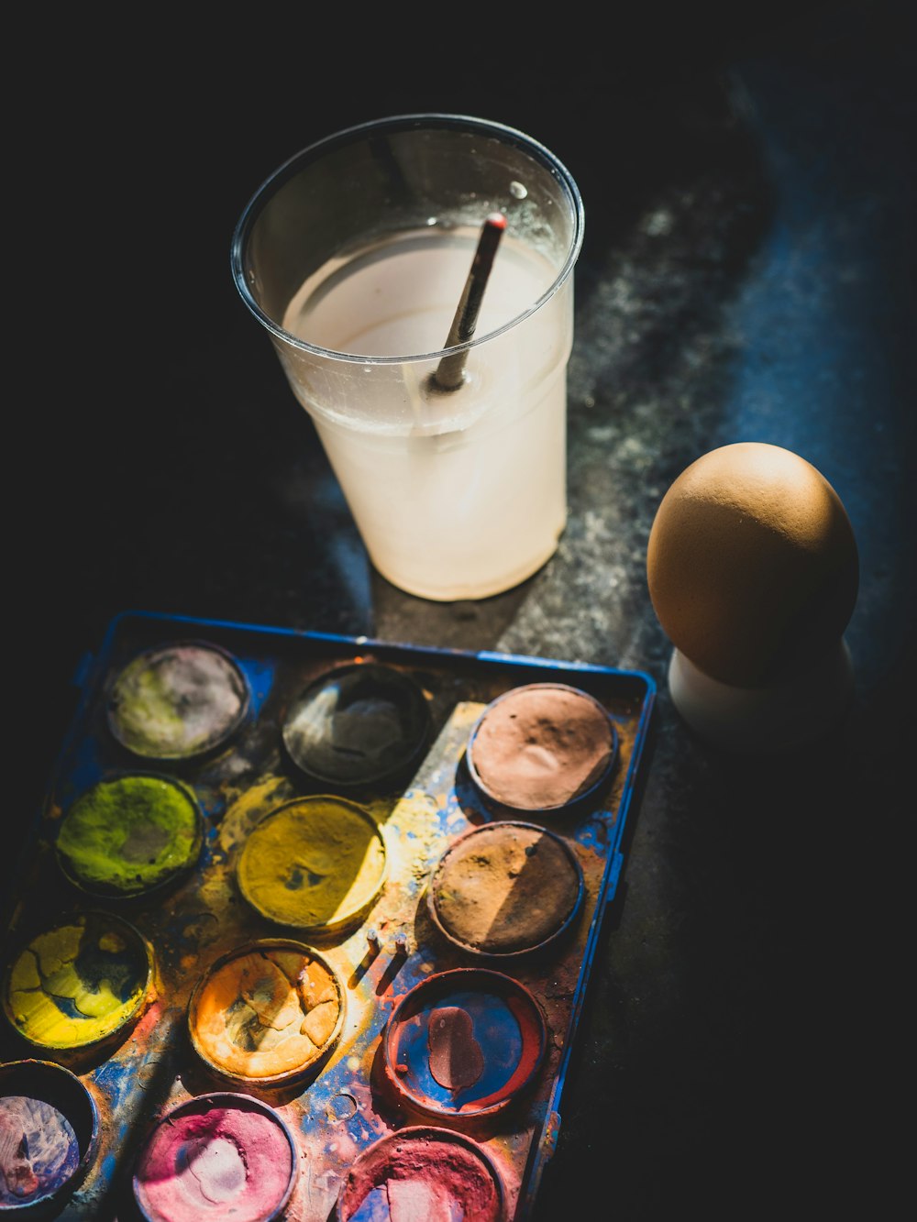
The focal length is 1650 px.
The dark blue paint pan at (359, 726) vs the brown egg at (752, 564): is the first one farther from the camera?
yes
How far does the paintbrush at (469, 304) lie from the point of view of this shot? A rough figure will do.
33 centimeters
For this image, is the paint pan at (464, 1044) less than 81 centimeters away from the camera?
yes
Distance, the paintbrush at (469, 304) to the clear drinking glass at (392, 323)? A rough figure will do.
4 centimeters
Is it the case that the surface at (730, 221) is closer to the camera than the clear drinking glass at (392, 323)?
no
